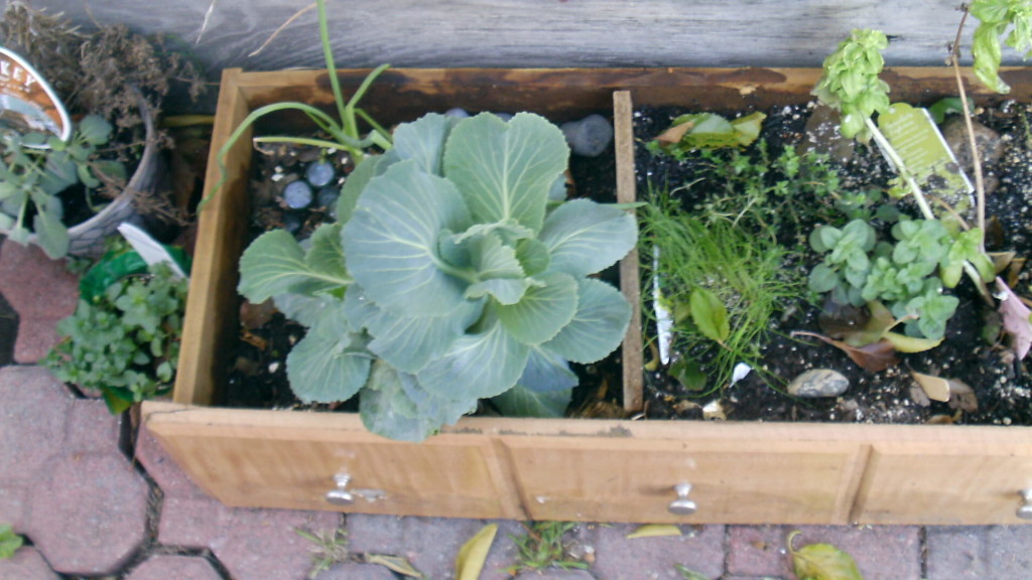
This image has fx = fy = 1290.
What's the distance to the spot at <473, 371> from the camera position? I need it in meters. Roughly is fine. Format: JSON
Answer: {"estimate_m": 1.3}
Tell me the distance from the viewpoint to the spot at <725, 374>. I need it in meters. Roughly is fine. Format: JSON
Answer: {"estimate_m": 1.5}
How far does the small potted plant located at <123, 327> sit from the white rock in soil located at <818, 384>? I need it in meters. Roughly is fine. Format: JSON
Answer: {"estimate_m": 0.8}
